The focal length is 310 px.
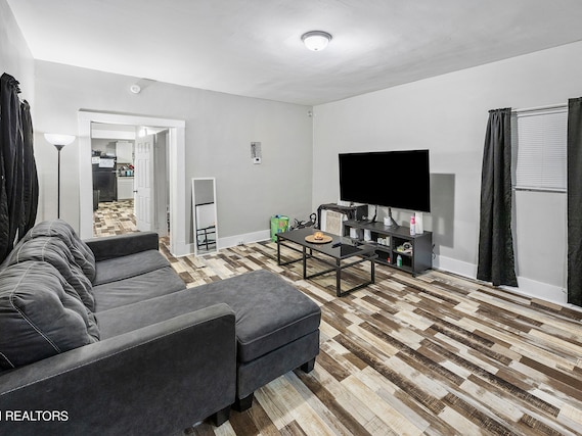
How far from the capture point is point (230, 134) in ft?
16.4

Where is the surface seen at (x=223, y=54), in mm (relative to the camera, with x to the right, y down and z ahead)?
(-694, -1694, 3203)

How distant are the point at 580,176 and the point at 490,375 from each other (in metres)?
2.07

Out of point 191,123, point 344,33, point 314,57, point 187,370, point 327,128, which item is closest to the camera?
point 187,370

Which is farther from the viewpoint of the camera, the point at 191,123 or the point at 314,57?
the point at 191,123

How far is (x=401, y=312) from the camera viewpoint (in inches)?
112

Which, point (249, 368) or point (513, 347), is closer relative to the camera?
point (249, 368)

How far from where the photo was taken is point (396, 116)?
4.34 metres

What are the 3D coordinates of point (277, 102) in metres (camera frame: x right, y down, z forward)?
(-0.23, -2.05, 5.43)

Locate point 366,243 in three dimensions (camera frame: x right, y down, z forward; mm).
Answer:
(1076, 362, 4290)

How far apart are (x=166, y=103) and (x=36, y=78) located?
1.37 m

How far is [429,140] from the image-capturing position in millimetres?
3968

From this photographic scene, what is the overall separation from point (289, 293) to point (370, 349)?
81 centimetres

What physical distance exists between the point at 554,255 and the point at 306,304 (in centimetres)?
278

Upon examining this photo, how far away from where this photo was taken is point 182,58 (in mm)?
3354

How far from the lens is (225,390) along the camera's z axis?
5.19 ft

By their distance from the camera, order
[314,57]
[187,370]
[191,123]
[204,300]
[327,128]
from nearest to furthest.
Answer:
[187,370] → [204,300] → [314,57] → [191,123] → [327,128]

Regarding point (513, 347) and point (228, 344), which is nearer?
point (228, 344)

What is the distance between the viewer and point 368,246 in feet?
11.5

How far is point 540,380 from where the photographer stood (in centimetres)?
195

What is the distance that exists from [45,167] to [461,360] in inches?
182

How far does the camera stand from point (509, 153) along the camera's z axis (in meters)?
3.17

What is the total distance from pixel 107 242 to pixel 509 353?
3572mm
